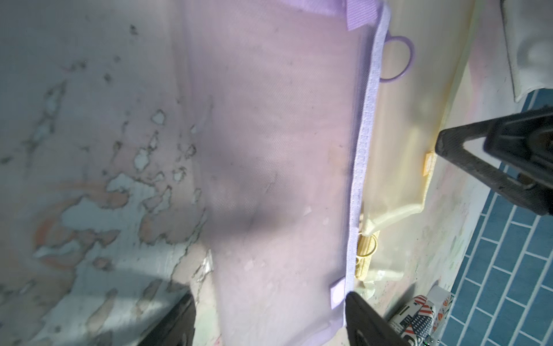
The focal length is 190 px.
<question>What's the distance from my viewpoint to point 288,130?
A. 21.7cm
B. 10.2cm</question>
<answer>B</answer>
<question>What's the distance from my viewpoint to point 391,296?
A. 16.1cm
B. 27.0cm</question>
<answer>B</answer>
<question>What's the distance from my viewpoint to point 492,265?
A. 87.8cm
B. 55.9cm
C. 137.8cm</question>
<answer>B</answer>
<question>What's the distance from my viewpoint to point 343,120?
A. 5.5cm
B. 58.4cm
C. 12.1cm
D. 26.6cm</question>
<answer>C</answer>
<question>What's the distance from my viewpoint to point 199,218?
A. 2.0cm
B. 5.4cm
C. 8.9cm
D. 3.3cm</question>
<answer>C</answer>
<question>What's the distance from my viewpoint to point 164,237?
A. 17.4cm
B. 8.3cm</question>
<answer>B</answer>
